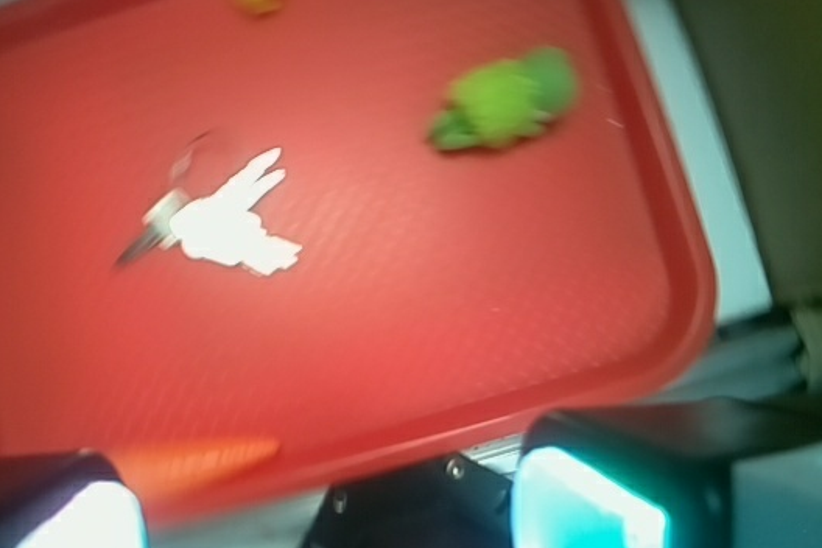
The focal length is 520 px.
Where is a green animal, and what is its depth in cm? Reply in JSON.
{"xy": [503, 101], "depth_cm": 25.1}
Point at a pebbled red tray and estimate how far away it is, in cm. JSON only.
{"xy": [469, 293], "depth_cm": 27.5}
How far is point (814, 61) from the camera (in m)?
0.214
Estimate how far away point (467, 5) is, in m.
0.286
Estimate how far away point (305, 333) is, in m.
0.277
